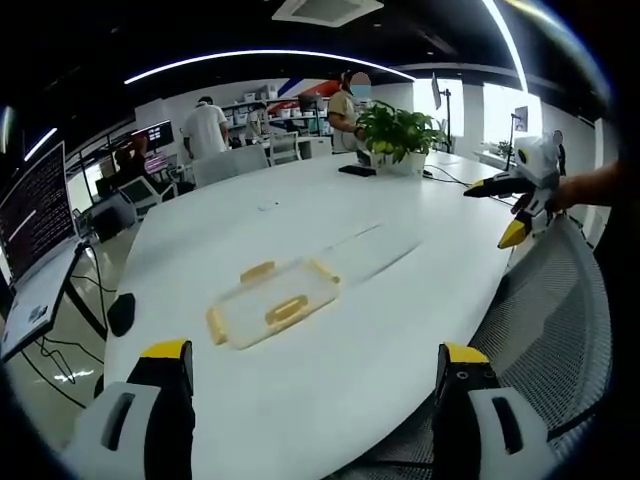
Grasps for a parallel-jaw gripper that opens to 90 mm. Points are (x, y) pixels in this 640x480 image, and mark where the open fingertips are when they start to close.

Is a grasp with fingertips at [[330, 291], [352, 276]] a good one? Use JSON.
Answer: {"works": false, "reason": "slips"}

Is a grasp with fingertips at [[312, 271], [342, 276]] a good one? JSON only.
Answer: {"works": false, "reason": "slips"}

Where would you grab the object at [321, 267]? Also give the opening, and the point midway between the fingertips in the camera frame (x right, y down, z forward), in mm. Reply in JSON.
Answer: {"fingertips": [[317, 277], [336, 269]], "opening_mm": 35, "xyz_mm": [17, 42, 339]}

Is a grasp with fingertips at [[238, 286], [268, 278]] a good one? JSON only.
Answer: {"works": false, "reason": "finger_hits_object"}

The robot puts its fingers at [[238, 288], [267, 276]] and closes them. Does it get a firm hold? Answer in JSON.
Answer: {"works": false, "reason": "finger_hits_object"}

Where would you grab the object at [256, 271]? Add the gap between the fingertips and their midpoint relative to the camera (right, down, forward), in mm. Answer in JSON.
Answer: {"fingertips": [[238, 287], [282, 273]], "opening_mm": 74, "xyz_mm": [-89, 52, 327]}

